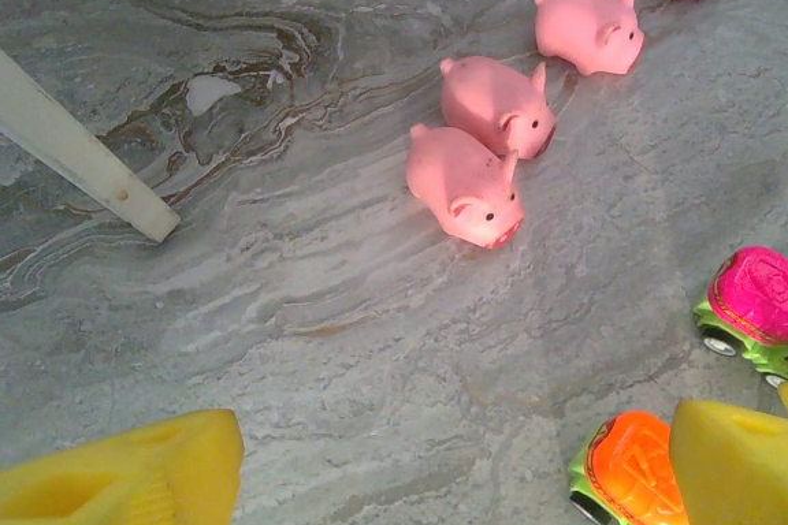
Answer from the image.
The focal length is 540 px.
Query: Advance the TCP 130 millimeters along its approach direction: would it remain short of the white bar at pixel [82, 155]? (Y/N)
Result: N
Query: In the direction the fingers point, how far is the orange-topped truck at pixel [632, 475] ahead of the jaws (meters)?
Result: Approximately 0.030 meters
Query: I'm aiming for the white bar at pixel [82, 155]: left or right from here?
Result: Left
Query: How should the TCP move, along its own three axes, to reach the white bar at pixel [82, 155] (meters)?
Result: Left: 0.099 meters, up: 0.029 meters, forward: 0.068 meters
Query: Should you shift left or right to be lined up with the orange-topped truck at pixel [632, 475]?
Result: Right
